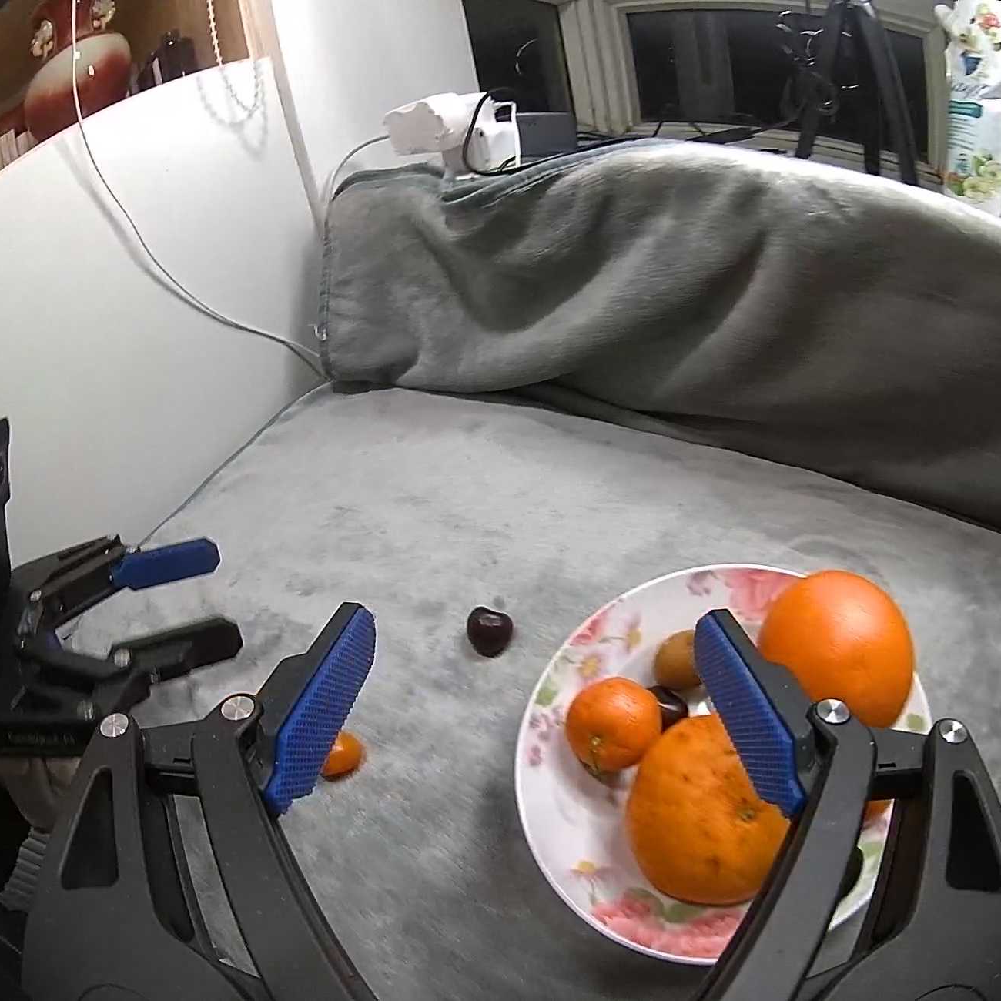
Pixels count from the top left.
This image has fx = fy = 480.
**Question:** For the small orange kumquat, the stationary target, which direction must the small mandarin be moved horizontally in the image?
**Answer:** left

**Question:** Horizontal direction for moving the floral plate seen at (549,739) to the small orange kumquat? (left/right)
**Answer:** left

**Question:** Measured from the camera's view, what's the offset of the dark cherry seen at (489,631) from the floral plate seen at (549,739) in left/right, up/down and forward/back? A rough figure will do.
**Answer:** left 28 mm / up 30 mm / forward 56 mm

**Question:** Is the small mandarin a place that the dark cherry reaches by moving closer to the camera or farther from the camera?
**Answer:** closer

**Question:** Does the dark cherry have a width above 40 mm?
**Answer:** no

